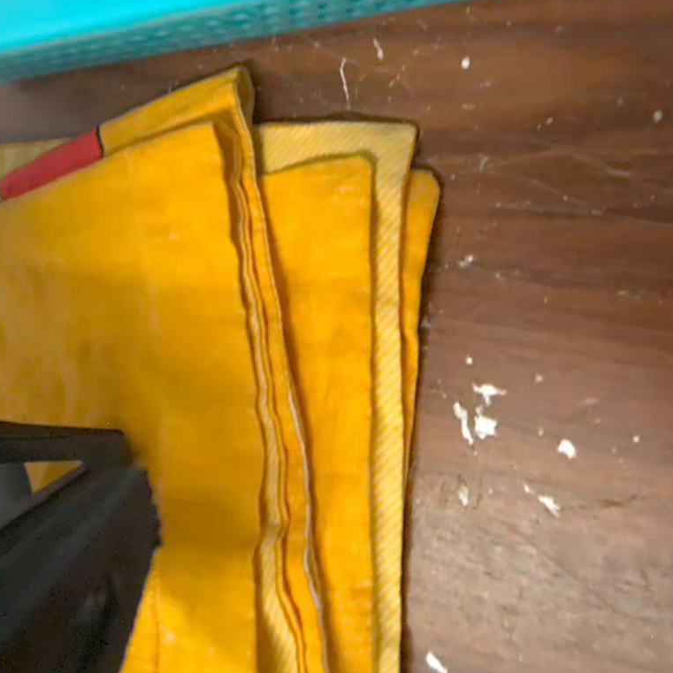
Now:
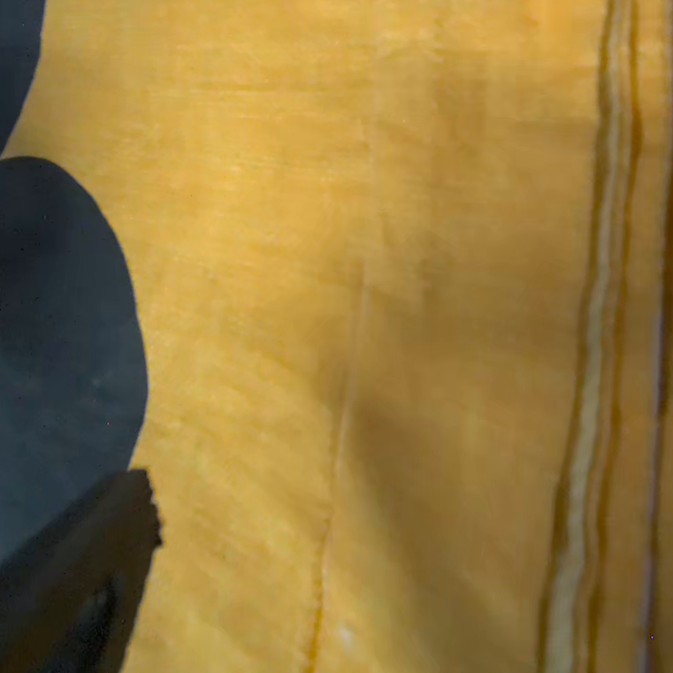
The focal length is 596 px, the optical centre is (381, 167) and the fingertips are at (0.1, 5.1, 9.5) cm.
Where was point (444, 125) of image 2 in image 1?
[181, 327]
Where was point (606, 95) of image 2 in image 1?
[246, 300]
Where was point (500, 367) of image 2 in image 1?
[227, 445]
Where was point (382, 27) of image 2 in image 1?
[147, 282]
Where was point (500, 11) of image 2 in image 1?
[197, 265]
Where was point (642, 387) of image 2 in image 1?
[295, 433]
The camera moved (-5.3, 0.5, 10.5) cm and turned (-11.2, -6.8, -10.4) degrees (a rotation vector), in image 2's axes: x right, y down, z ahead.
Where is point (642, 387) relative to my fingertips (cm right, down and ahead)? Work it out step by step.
In image 1: (295, 433)
Lens distortion: small
With the camera's turn undone = (295, 433) rotated by (11.2, 6.8, 10.4) degrees = (336, 289)
Shift in x = 336 - 642 = -306 px
Pixels from centre = 336 - 381 = -45 px
Depth = (focal length * move right - pixels from centre * move ahead) / shift = (596 * (-5.3) - (-45) * 10.5) / (-306) = (-3158.8 - (-472.5)) / (-306) = -2686.3 / (-306) = 8.8 cm
Right of the camera ~ 3.8 cm
Down from the camera ~ 3.0 cm
Offset = (right, down, depth) - fingertips = (3.8, 3.0, 8.8) - (0.1, 5.1, 9.5) = (3.7, -2.1, -0.7) cm
If I closed now, would that point be between the fingertips? no
